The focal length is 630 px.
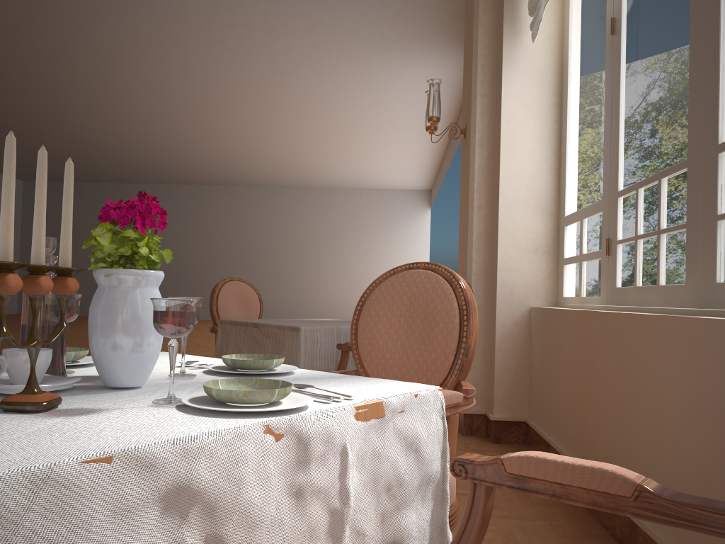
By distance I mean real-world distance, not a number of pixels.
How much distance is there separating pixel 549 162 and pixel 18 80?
9108 mm

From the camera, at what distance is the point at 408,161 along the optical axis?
47.9 feet

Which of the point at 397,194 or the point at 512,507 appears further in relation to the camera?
the point at 397,194

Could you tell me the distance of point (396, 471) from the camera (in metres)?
0.95

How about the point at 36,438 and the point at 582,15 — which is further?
the point at 582,15

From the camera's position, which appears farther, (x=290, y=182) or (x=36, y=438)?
(x=290, y=182)

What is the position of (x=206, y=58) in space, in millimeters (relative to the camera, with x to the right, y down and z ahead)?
(-2123, -3007, 8537)

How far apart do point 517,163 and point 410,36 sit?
4.55 meters

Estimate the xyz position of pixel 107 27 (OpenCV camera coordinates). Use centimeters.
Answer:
(-311, -306, 764)

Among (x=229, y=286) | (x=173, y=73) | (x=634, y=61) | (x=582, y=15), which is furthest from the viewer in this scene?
(x=173, y=73)

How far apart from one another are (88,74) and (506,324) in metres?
8.20

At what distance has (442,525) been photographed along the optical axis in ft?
3.46

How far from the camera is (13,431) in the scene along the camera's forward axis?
0.64 metres

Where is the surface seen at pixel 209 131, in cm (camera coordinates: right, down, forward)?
(-303, -293, 1241)

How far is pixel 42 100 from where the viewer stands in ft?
35.0

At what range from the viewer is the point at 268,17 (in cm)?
721

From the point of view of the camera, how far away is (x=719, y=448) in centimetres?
153

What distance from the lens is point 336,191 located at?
1843cm

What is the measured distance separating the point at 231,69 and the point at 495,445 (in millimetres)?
7131

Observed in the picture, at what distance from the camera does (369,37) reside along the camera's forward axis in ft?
25.2

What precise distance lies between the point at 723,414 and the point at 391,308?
86 cm

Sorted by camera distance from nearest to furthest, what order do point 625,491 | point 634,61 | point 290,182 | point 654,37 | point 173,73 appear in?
1. point 625,491
2. point 654,37
3. point 634,61
4. point 173,73
5. point 290,182

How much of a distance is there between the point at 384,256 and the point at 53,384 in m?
17.5
